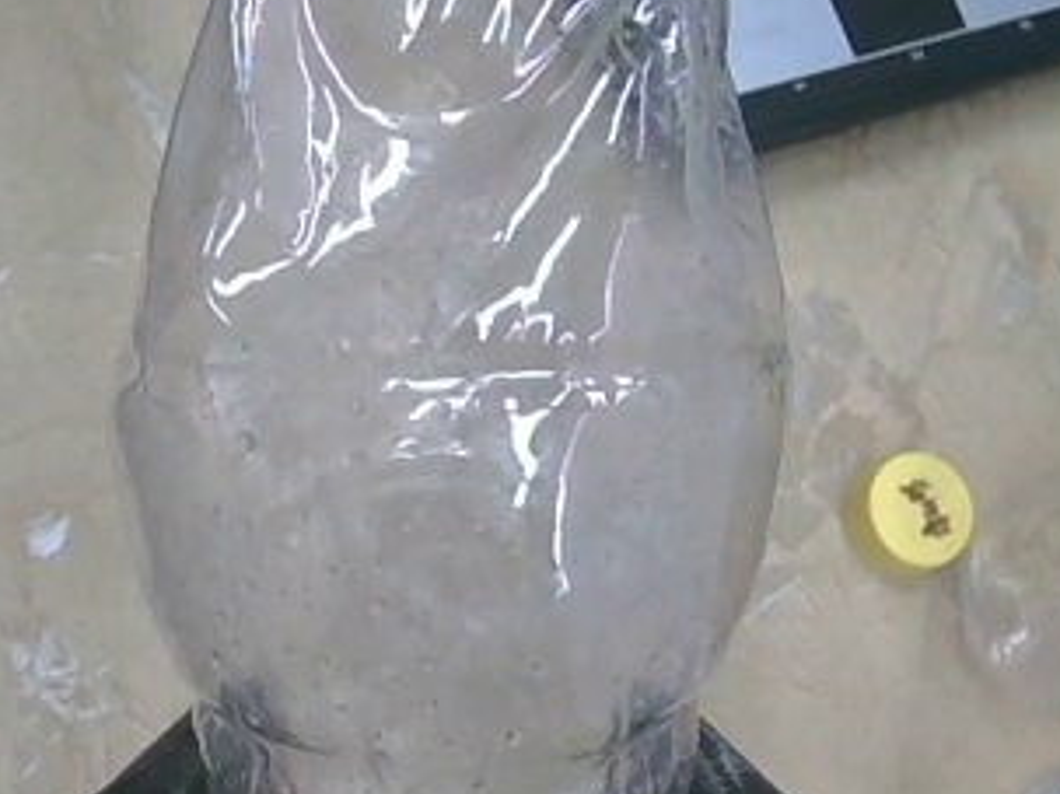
Input: Which direction, right or left, would the bottle at 456,393 need to go to end up on the other side of the yellow cap at 907,515 as seen by the camera?
Output: Right.
Input: Which wording, farther from or closer to, turns 'the bottle at 456,393 is ___ the lens than the yellow cap at 907,515' into an incorrect statement?
Output: Farther from.
Input: To list the bottle at 456,393 ahead of the yellow cap at 907,515 when naming things across the image from one edge to the other, which edge, right or left, do you begin at?
Output: Left.
